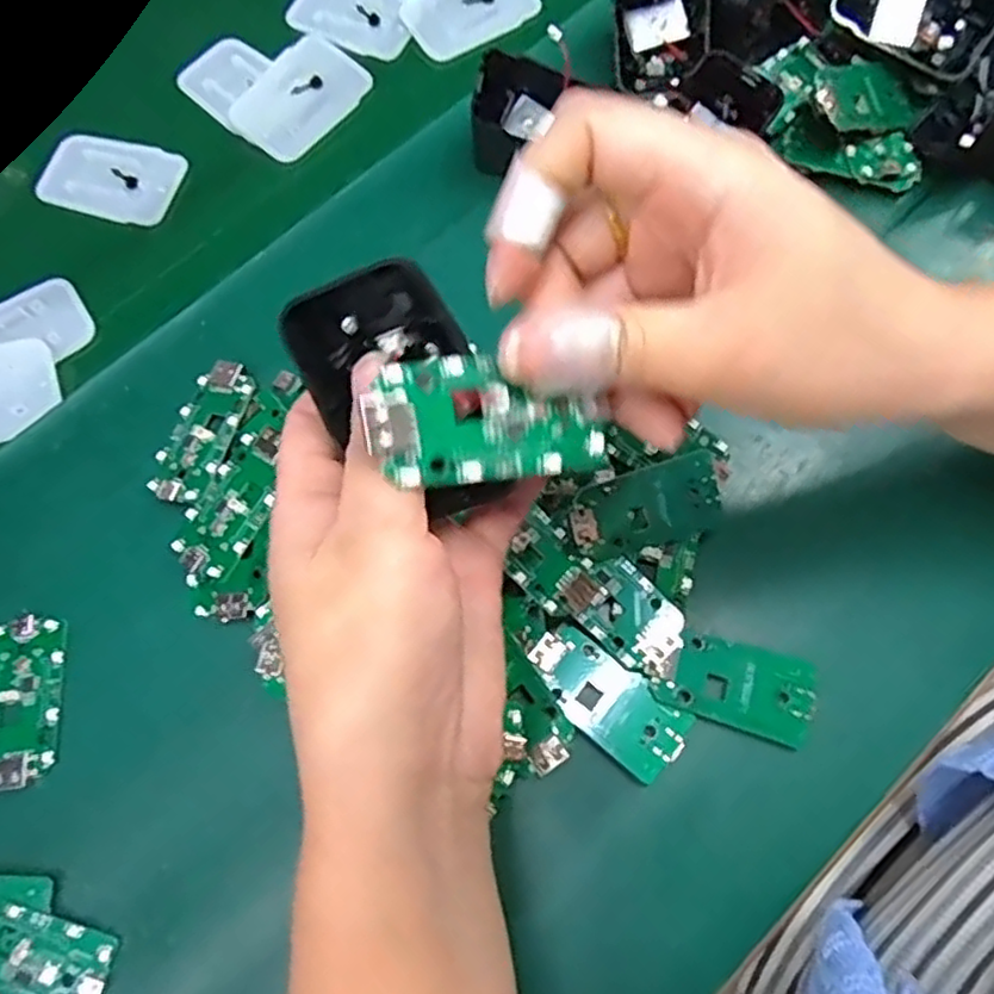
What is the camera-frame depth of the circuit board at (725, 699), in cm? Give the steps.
Opposite edges: (654, 680), (808, 734)
Real span across the line of sight: about 6.1 cm
Apparent span = sqrt((808 - 654)^2 + (734 - 680)^2) = 163 px
Focal length: about 760 px
Depth = focal length * real span / apparent span = 760 * 6.1 / 163 = 28.4 cm
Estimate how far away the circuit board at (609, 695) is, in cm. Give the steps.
Opposite edges: (537, 641), (676, 759)
Real span across the line of sight: about 6.8 cm
Apparent span = sqrt((676 - 537)^2 + (759 - 641)^2) = 182 px
Depth = focal length * real span / apparent span = 760 * 6.8 / 182 = 28.4 cm
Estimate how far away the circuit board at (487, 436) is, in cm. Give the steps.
Opposite edges: (363, 431), (596, 407)
Real span across the line of sight: about 5.8 cm
Apparent span = sqrt((596 - 363)^2 + (431 - 407)^2) = 234 px
Depth = focal length * real span / apparent span = 760 * 5.8 / 234 = 18.8 cm
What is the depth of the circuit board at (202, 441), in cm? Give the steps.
Opposite edges: (239, 363), (166, 502)
Real span across the line of sight: about 6.7 cm
Apparent span = sqrt((239 - 166)^2 + (502 - 363)^2) = 157 px
Depth = focal length * real span / apparent span = 760 * 6.7 / 157 = 32.4 cm
